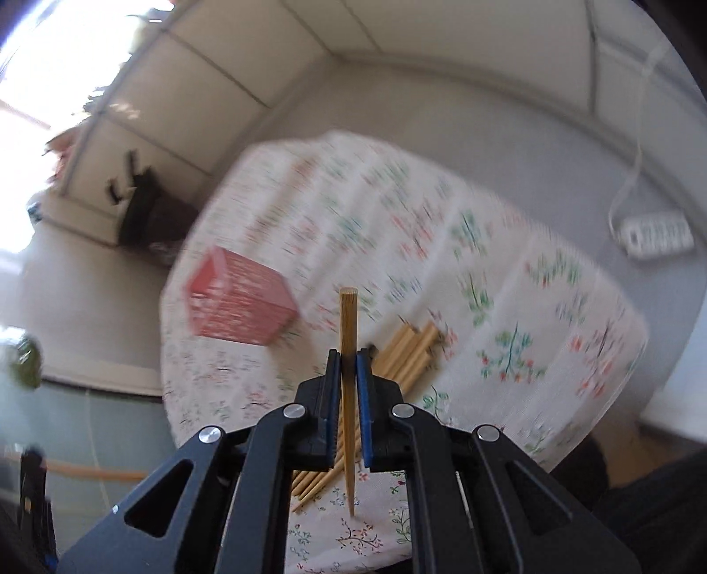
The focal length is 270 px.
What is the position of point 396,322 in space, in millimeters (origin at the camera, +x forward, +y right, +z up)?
(236, 42, -27)

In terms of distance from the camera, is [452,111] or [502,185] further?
[452,111]

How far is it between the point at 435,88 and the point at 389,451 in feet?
2.95

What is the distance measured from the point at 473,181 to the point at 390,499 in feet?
1.88

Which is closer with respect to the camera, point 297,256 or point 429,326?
point 429,326

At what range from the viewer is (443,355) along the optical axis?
20.8 cm

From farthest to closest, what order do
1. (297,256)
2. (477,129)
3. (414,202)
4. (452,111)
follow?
1. (452,111)
2. (477,129)
3. (297,256)
4. (414,202)

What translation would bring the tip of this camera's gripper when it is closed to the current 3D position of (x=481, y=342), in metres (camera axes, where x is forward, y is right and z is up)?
(0.064, 0.102, -0.003)

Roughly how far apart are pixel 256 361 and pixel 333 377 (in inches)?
9.90

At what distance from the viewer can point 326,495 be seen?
0.22 metres

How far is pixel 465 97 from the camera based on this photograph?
55.9 centimetres

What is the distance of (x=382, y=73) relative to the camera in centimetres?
76.9

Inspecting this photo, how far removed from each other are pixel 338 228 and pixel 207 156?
41.94 inches

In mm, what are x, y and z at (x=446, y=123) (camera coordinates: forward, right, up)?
(574, 251, 435)

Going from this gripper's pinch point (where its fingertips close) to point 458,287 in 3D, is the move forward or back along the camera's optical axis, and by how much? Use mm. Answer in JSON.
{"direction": "forward", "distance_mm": 85}

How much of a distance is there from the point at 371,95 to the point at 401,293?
85.3cm

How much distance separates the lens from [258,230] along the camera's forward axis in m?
0.37

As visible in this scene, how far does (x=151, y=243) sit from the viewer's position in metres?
0.84

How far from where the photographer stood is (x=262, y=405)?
0.964ft

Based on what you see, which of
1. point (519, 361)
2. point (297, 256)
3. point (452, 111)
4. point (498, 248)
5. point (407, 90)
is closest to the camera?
point (519, 361)

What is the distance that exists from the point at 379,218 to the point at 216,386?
1.061ft

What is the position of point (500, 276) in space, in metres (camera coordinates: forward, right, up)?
(0.196, 0.123, 0.013)

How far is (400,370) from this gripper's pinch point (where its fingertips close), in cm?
10.5

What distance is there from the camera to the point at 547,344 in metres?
0.16

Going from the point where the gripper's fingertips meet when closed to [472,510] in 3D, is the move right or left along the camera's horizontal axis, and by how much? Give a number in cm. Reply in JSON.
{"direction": "right", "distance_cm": 3.1}

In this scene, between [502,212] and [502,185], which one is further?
[502,185]

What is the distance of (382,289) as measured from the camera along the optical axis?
9.90 inches
